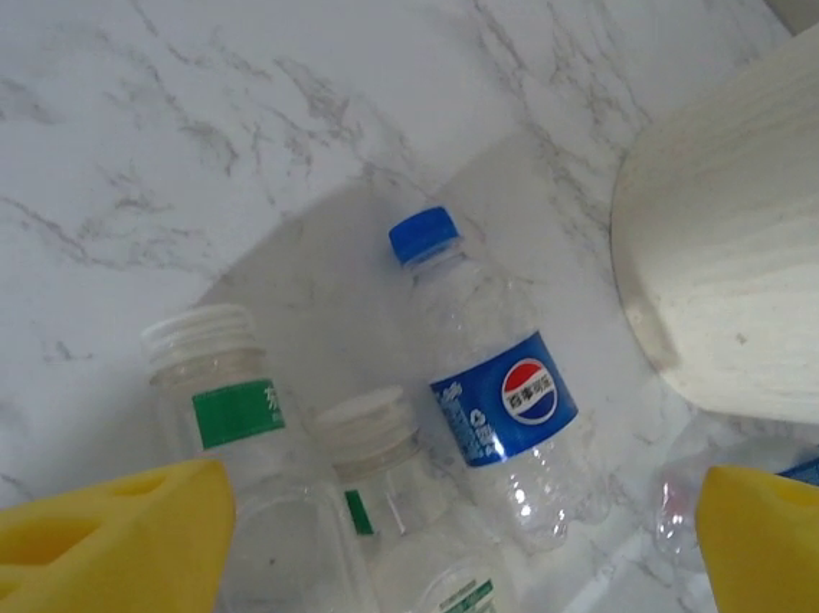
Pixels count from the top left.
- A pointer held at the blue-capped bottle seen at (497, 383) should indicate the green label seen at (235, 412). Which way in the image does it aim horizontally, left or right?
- Left.
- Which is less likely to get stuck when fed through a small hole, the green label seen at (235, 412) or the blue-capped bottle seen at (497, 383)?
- The green label.
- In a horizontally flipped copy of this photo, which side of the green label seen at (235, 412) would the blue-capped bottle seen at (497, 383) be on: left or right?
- Left.
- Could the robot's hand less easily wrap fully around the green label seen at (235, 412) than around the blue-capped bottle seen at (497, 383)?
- No.
